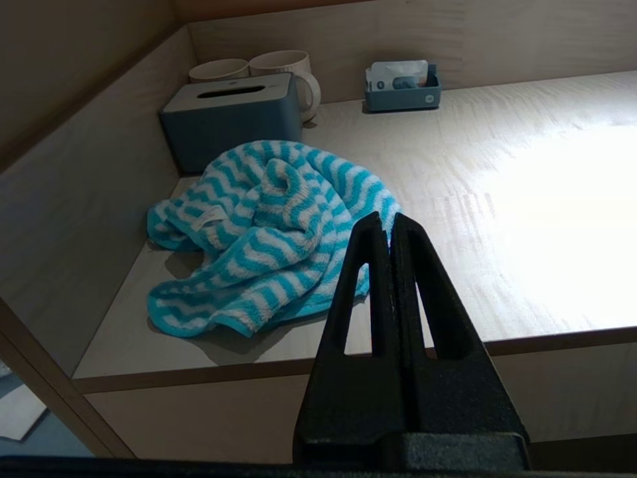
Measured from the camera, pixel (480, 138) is 57.1 cm away.
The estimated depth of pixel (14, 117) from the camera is 33.6 cm.
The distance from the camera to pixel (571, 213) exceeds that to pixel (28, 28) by 6.0 cm.
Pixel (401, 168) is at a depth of 53.7 cm.
